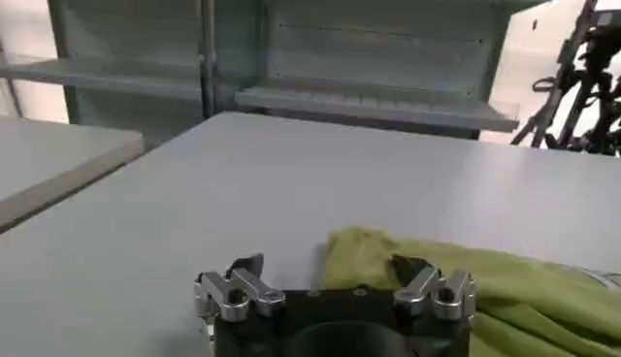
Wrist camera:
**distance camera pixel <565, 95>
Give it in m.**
1.13m

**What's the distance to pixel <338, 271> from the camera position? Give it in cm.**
21cm

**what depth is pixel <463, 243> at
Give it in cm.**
28cm

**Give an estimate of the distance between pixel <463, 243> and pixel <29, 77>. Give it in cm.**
153cm

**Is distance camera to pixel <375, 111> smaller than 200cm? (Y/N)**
Y

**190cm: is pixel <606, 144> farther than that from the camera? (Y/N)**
N

